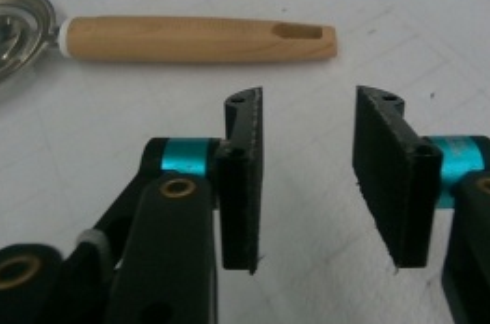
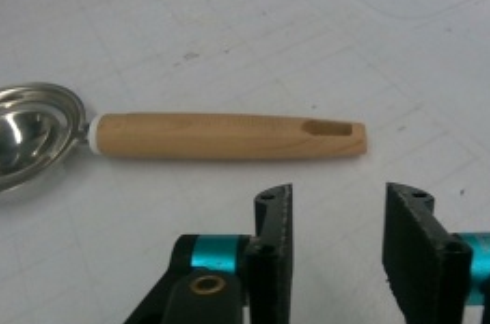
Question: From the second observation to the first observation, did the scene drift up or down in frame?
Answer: up

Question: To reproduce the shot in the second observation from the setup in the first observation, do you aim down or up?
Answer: up

